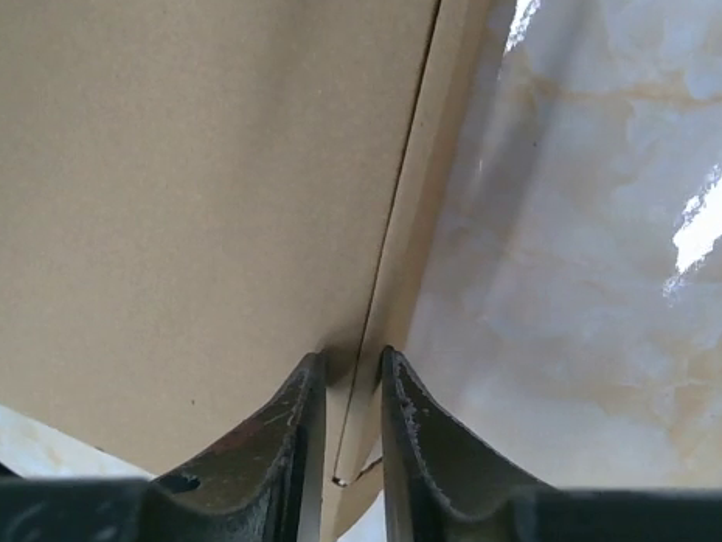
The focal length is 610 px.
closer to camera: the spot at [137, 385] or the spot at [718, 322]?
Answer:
the spot at [718, 322]
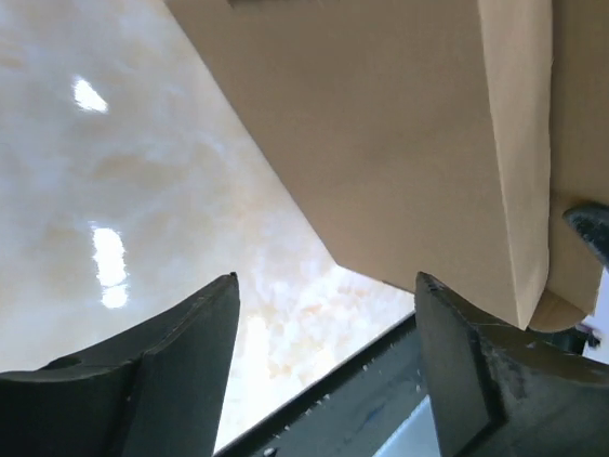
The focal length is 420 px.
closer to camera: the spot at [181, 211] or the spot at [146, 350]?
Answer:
the spot at [146, 350]
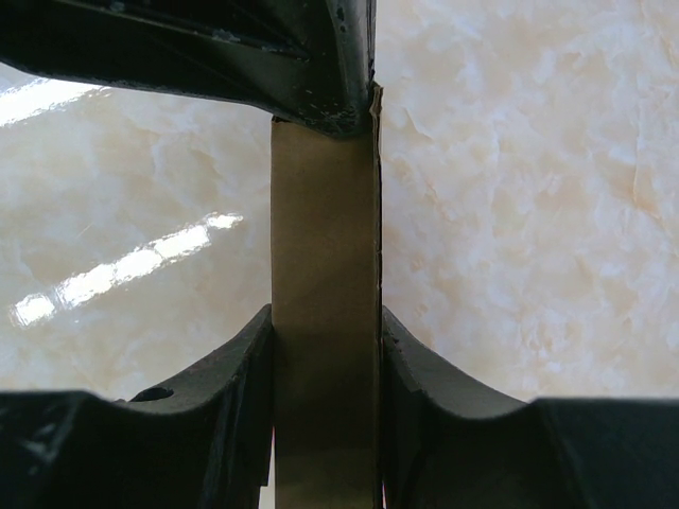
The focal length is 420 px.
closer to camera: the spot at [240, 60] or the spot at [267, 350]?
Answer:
the spot at [240, 60]
